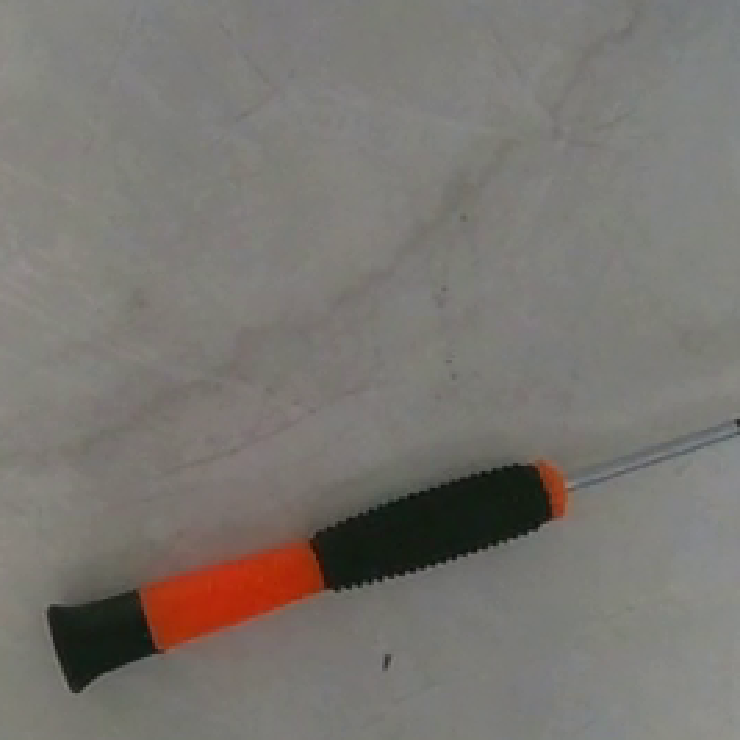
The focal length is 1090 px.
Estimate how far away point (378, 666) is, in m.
0.20
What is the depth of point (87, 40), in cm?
19.8
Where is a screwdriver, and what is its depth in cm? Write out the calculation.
Pixel: (486, 508)
Edges: (419, 491), (444, 562)
Apparent size = √((444 - 419)² + (562 - 491)²) = 75 px
Actual size ≈ 1.4 cm
Depth = focal length · actual size / apparent size = 1090 · 1.4 / 75 = 20.3 cm
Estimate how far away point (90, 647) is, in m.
0.20
